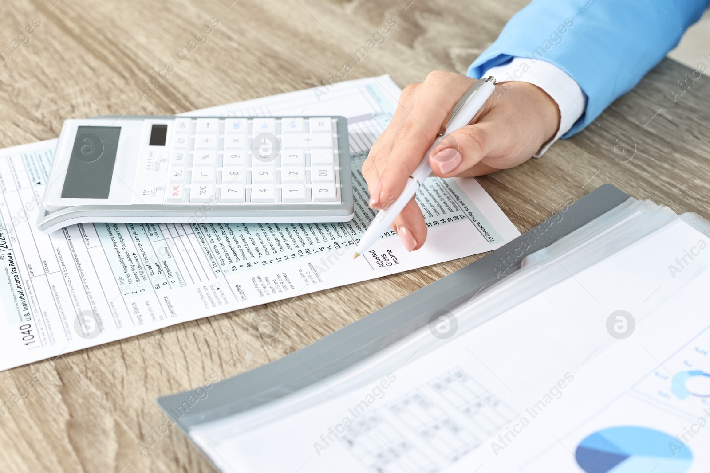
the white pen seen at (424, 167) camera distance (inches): 17
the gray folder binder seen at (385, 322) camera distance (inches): 15
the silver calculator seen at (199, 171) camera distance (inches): 17
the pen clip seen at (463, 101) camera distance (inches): 17
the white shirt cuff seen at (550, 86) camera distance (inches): 20
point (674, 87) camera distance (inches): 22
